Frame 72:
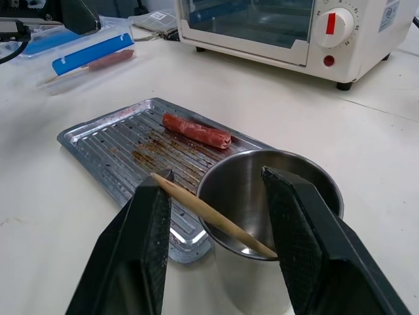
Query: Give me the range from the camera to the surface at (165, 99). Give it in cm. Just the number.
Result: 37.9
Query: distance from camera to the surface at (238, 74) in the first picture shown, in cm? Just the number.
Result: 42.7
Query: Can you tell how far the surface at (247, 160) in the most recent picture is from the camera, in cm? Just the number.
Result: 15.1
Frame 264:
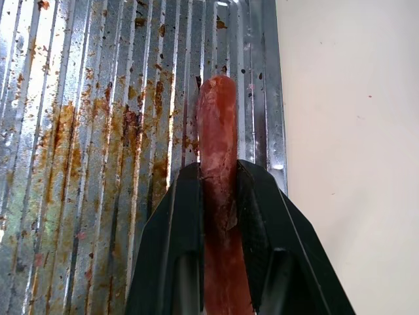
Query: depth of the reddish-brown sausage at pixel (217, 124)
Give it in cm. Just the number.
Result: 9.6
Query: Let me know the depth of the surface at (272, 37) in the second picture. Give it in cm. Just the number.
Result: 12.6
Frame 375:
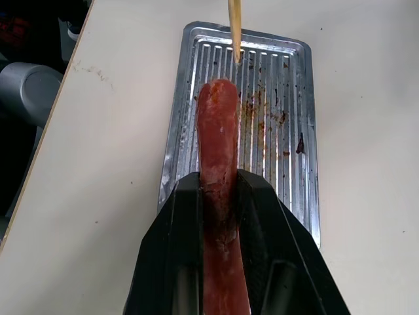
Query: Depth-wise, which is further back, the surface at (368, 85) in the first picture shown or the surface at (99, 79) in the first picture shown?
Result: surface at (99, 79) in the first picture shown
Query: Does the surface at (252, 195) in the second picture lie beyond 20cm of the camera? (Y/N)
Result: N.
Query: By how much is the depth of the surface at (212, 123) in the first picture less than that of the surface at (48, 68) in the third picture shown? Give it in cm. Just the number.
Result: 8.0
